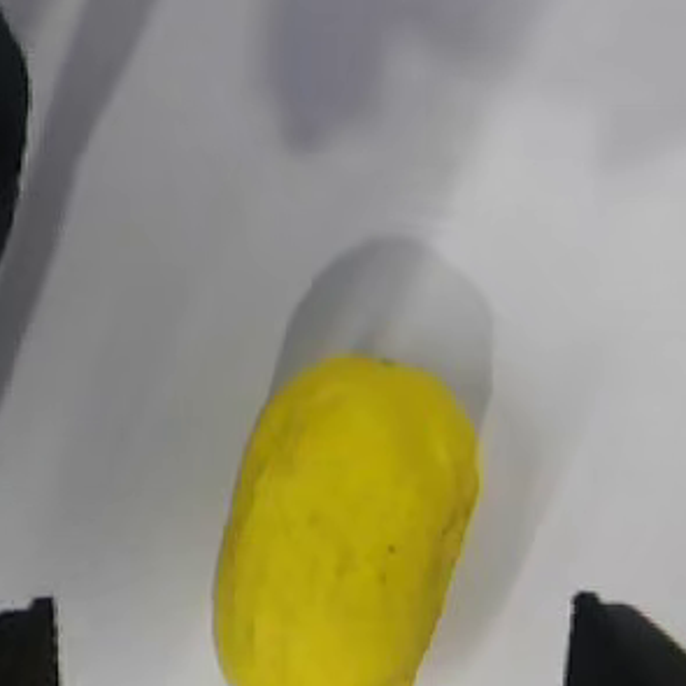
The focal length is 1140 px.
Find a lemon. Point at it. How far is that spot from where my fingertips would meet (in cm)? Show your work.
Where the fingertips would meet: at (305, 685), depth ≈ 12.1 cm
Lemon: at (354, 494), depth ≈ 19.2 cm
Forward = object depth - fingertip depth = 19.2 - 12.1 = 7.1 cm
Right of the fingertips ≈ 0.8 cm
Down from the fingertips ≈ -1.7 cm
Straight-line distance = √(forward² + right² + down²) = √(7.1² + 0.8² + (-1.7)²) = 7.3 cm
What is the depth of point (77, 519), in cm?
23.7
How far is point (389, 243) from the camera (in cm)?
22.8
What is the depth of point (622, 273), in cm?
22.2
